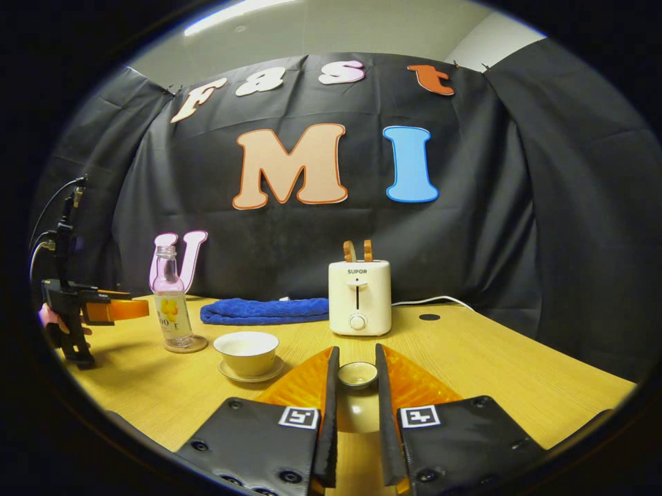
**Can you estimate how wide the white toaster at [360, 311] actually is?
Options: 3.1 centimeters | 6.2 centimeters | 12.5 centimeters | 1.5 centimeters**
12.5 centimeters

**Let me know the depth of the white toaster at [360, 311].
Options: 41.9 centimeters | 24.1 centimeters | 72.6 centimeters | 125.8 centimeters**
41.9 centimeters

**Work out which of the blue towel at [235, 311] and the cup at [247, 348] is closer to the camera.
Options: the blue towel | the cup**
the cup

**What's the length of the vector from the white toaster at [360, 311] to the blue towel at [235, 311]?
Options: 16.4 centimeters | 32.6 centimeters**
32.6 centimeters

